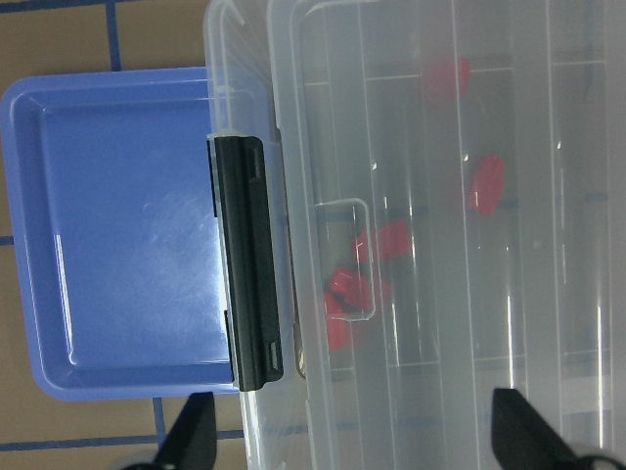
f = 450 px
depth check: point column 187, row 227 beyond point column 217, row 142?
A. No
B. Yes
B
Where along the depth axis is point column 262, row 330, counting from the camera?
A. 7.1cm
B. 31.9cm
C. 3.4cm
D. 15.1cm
B
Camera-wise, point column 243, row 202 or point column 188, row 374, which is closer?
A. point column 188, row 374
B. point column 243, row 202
B
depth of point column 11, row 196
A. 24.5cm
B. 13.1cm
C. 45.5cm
C
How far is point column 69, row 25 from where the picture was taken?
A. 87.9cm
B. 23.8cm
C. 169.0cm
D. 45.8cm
D
